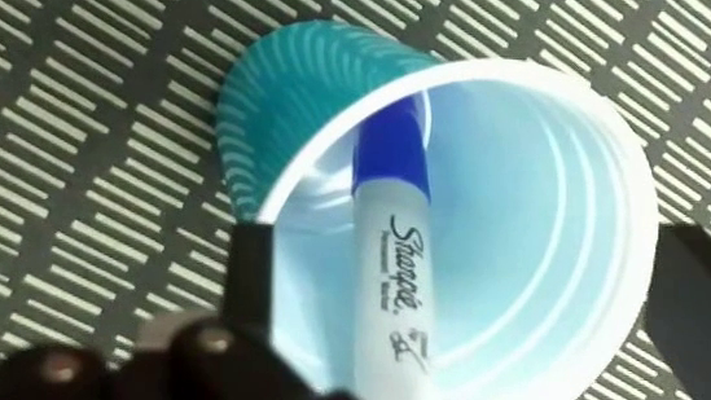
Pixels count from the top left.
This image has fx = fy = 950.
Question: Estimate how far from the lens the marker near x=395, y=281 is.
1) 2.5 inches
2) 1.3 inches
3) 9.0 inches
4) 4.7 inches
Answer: 3

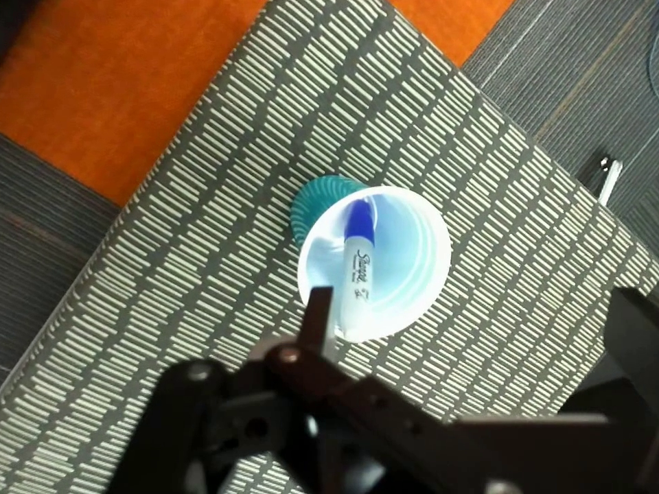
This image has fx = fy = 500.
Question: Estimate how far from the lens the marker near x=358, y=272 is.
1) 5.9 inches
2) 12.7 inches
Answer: 2

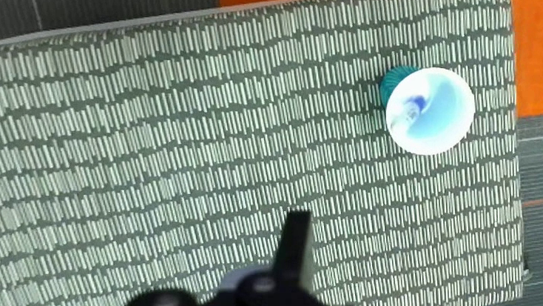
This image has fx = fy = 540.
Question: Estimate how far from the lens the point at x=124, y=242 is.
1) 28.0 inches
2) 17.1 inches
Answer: 1

